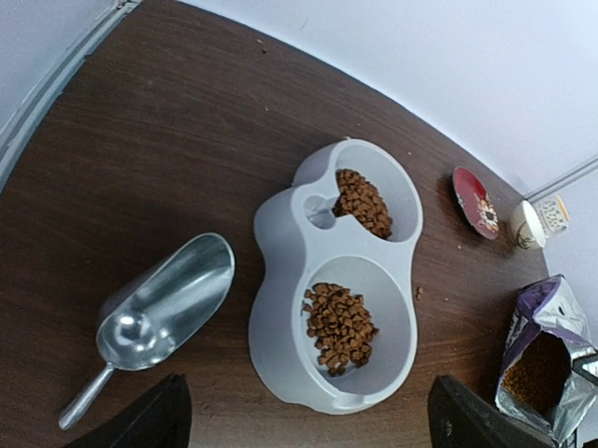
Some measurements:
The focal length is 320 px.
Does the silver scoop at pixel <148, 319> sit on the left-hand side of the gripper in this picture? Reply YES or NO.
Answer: YES.
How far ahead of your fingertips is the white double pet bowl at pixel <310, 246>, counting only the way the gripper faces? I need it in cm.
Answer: Roughly 16.7 cm.
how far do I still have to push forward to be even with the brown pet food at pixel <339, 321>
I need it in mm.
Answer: Roughly 162 mm.
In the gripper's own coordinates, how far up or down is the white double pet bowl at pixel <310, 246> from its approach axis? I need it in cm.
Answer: Go 2.9 cm down.
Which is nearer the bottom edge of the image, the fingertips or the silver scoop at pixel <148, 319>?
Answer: The fingertips are closer to the bottom edge than the silver scoop at pixel <148, 319>.
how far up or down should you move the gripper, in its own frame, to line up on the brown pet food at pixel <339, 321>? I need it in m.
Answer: Go 0.105 m down.
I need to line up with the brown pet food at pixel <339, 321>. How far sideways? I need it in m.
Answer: 0.027 m right, approximately.
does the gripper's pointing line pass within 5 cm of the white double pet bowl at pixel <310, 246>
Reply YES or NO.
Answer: YES.
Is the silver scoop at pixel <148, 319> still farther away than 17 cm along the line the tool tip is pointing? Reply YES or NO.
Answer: NO.
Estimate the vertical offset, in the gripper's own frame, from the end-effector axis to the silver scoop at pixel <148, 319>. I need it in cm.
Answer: Move 3.5 cm down.
